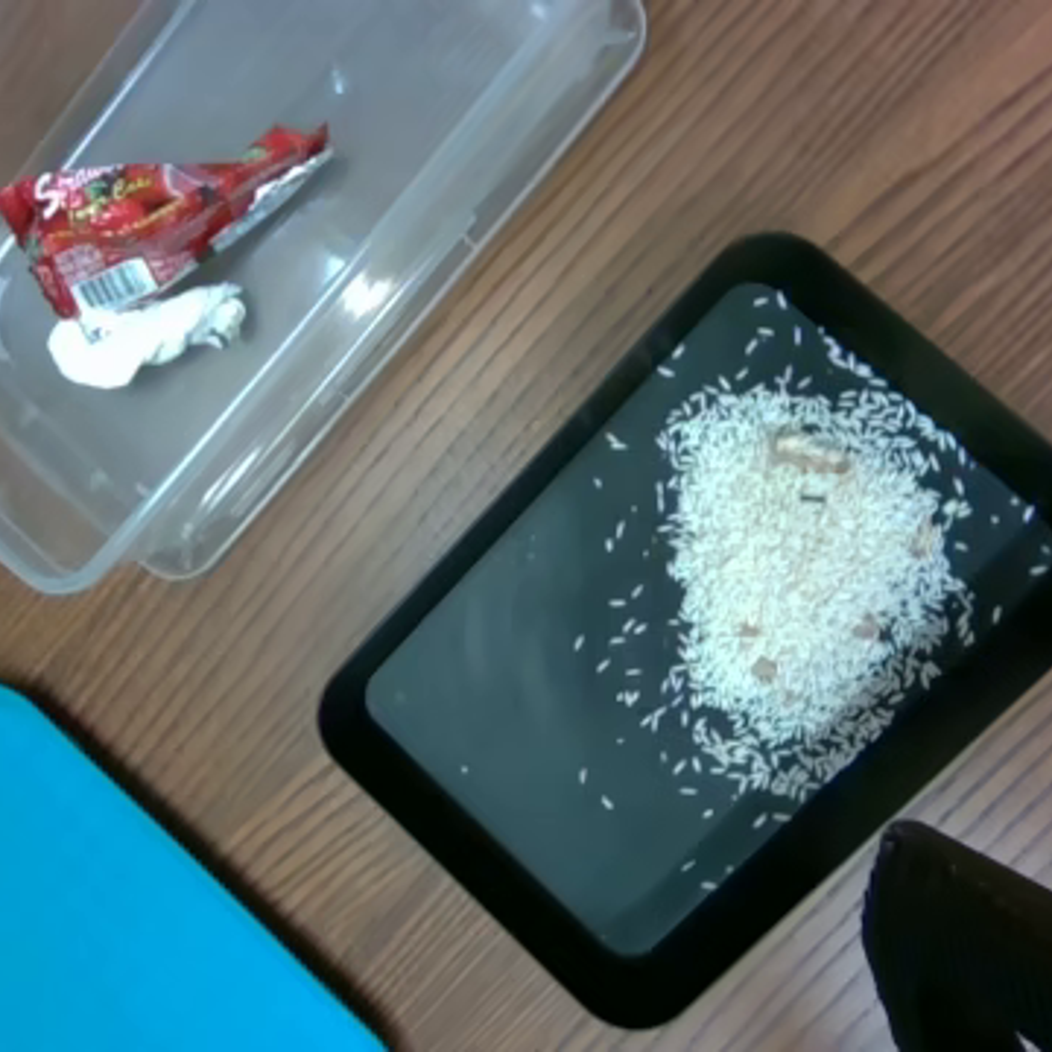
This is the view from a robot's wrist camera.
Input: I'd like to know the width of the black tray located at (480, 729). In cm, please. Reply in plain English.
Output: Around 20.1cm across.
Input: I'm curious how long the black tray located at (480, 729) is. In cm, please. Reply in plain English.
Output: It comes to about 29.2cm.
